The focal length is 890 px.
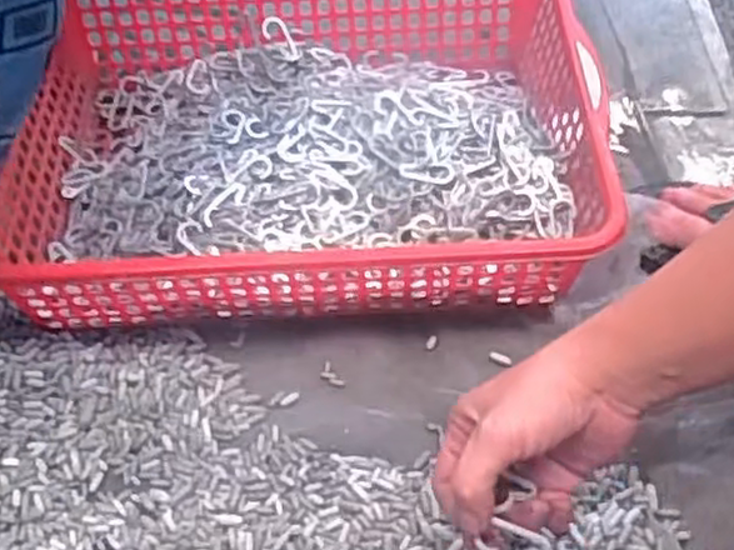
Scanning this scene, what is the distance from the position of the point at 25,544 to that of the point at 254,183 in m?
0.270

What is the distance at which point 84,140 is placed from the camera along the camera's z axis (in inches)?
27.88

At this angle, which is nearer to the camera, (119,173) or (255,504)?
(255,504)

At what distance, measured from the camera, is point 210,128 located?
65.9cm

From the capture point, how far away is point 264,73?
2.339 feet

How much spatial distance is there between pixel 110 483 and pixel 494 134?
13.52 inches

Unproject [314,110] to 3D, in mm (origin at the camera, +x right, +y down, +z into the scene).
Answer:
(-39, -122, 666)

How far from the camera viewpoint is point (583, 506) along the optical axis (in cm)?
50.6

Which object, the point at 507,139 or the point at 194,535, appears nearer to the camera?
the point at 194,535

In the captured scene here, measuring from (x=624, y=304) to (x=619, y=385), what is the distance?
0.040m

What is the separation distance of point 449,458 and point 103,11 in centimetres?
46.7

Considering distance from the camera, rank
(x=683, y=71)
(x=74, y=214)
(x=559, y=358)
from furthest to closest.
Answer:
(x=683, y=71) > (x=74, y=214) > (x=559, y=358)

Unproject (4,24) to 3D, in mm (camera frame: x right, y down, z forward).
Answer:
(-161, -111, 400)

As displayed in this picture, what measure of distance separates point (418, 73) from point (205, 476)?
37.8 centimetres

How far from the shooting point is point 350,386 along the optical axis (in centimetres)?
57.7

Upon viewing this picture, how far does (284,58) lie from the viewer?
2.364 feet

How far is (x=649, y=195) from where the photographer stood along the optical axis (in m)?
0.635

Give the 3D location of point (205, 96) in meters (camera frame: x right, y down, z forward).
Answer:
(-0.127, -0.141, 0.711)

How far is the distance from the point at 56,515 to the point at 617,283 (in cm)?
37.9

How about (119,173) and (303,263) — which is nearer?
(303,263)

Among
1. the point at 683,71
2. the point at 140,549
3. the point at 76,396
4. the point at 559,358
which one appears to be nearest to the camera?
the point at 559,358

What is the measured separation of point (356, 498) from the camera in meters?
0.518

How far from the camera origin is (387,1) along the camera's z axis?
709 millimetres
